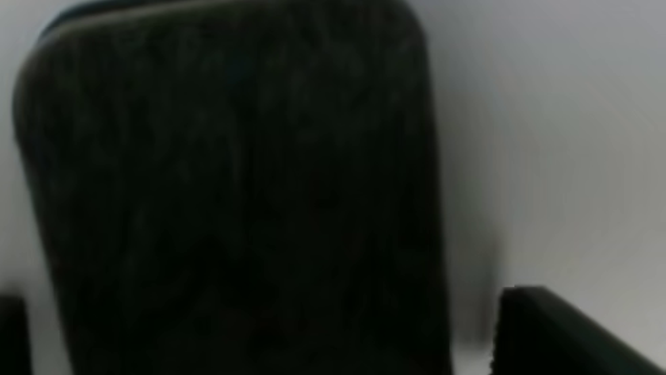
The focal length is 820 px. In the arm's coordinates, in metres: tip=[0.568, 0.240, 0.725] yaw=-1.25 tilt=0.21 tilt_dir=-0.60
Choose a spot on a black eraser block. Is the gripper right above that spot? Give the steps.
Black eraser block: at (233, 222)
Where the gripper would land: (262, 318)
Error right in the image ≈ -0.007 m
Error up in the image ≈ 0.021 m
Image right, in the arm's axes = (cos(yaw), sin(yaw)) = (cos(-1.25), sin(-1.25)) = (0.315, -0.949)
Image up, in the arm's axes = (-sin(yaw), cos(yaw)) = (0.949, 0.315)
Move = error right · image right + error up · image up = -0.007 · (0.315, -0.949) + 0.021 · (0.949, 0.315) = (0.018, 0.013) m
Goal = tip + move = (0.568, 0.240) + (0.018, 0.013) = (0.586, 0.253) m
Length of the move = √(0.018² + 0.013²) = 0.022 m
Lined up (within 0.02 m)? 0.022 ≥ 0.02, so no
